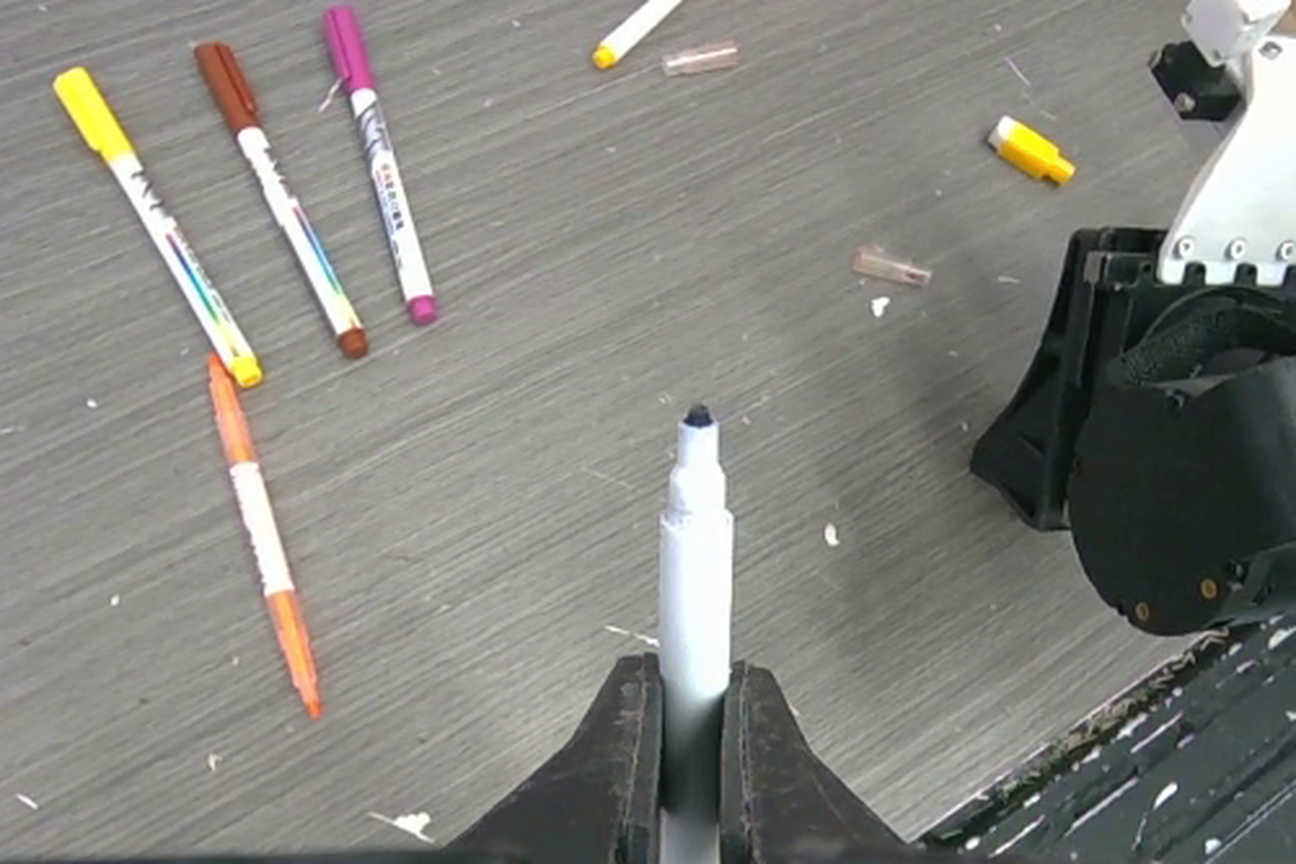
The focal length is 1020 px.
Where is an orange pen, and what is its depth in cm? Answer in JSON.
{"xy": [228, 420], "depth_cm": 35.9}
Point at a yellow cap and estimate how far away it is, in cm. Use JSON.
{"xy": [73, 86], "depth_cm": 37.2}
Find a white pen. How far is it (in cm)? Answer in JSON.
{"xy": [694, 526], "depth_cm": 12.1}
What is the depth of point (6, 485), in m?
0.345
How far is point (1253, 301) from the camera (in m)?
0.305
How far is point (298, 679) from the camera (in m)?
0.344
